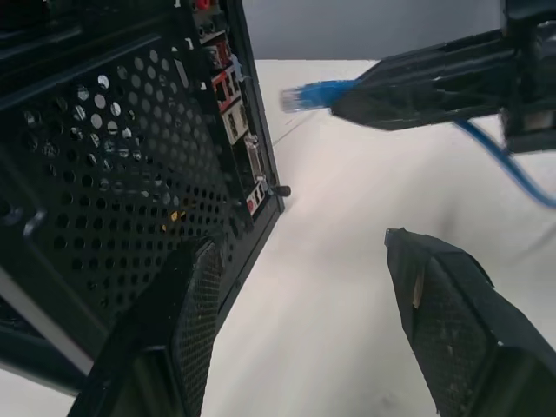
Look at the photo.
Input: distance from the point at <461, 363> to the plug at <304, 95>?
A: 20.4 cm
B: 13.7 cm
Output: B: 13.7 cm
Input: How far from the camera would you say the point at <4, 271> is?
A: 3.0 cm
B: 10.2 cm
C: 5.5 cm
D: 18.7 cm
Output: B: 10.2 cm
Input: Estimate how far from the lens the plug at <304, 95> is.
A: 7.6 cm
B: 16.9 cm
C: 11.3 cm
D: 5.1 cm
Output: B: 16.9 cm
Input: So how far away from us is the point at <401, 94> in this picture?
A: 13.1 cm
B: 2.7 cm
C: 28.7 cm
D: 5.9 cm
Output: A: 13.1 cm
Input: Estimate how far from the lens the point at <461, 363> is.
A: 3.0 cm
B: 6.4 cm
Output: B: 6.4 cm
